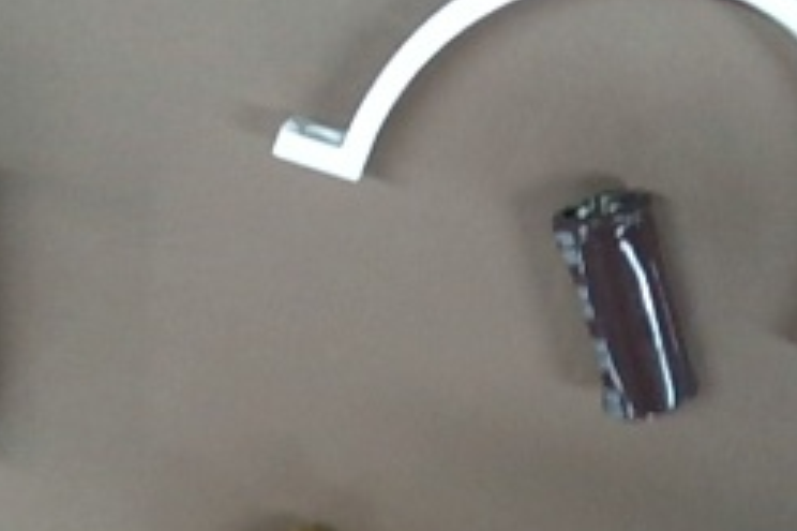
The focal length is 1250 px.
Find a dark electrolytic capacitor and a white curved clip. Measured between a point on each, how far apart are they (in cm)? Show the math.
Dark electrolytic capacitor: pixel (608, 239), depth: about 34.5 cm
White curved clip: pixel (306, 143), depth: about 34.4 cm
Gap in the image plane: about 8.7 cm
Depth gap = 34.5 - 34.4 = 0.1 cm
Straight-line distance = sqrt(gap in the image plane^2 + depth gap^2) = sqrt(8.7^2 + 0.1^2) = 8.7 cm
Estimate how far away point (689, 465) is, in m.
0.39
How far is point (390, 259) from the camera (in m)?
0.38
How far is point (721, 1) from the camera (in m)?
0.35
